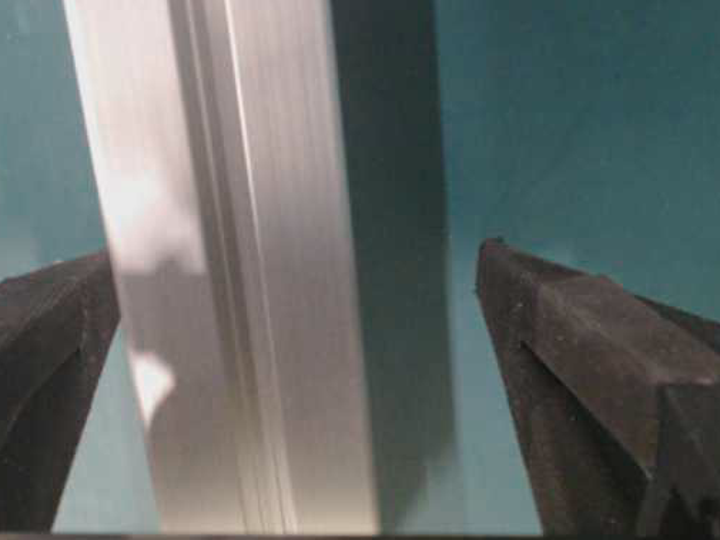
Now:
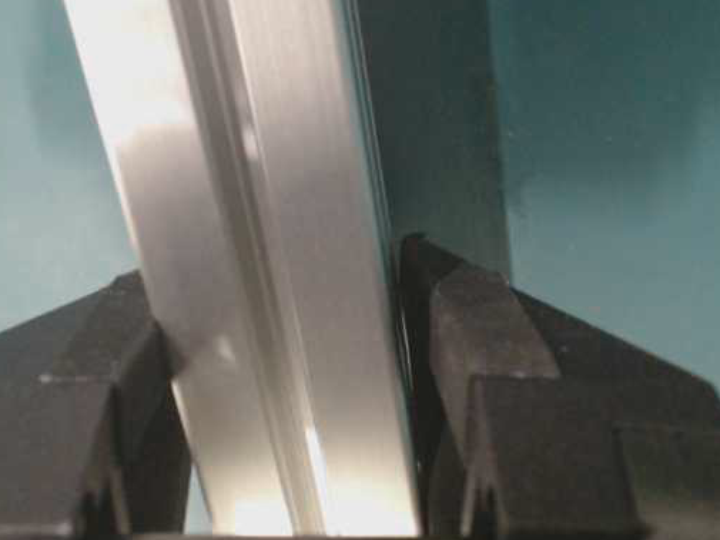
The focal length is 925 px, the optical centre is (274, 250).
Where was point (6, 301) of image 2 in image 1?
out of view
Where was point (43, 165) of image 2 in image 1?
out of view
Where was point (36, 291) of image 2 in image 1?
out of view
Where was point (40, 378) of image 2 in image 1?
on the gripper
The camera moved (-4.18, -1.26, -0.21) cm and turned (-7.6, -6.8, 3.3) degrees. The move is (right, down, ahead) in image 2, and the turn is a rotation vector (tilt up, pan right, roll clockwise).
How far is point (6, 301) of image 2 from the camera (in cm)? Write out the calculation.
Match in image 1: out of view, so can't triangulate
Estimated depth ≈ 18.9 cm
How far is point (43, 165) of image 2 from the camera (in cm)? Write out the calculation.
Match in image 1: out of view, so can't triangulate
Estimated depth ≈ 17.5 cm
